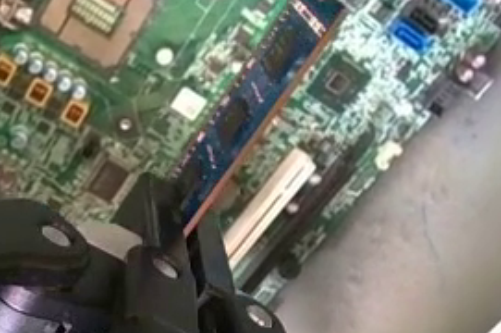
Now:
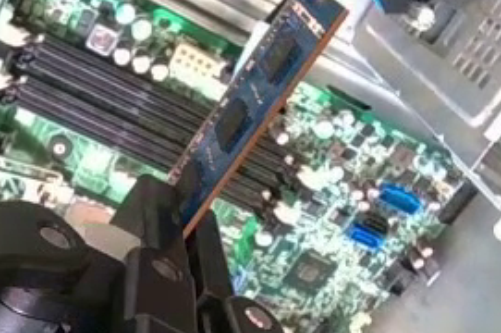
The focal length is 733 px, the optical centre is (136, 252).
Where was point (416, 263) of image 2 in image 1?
[464, 75]
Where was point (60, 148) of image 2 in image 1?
out of view
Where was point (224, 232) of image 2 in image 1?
[247, 15]
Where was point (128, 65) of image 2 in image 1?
out of view
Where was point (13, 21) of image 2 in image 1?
out of view
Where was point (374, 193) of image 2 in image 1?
out of view
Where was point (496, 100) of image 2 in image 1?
out of view
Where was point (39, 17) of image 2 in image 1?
out of view
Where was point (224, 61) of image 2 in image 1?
out of view
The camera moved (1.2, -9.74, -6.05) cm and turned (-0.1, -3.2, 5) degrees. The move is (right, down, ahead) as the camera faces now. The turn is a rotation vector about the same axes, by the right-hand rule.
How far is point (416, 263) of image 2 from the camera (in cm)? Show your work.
Same point in image 1: (464, 75)
Lens distortion: small
Corrected for the turn = (464, 75) rotated by (0.1, 3.2, -5) degrees = (497, 38)
Parallax in y = 38 - 263 = -225 px
Pixels from centre = 38 - 252 = -214 px
Depth = (focal length * move down - pixels from centre * move ahead) / parallax = (733 * (-9.74) - (-214) * (-6.05)) / (-225) = (-7139.42 - 1294.7) / (-225) = -8434.12 / (-225) = 37.5 cm
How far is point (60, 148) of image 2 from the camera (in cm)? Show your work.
Same point in image 1: out of view, so can't triangulate
Depth by eye ~ 35.0 cm
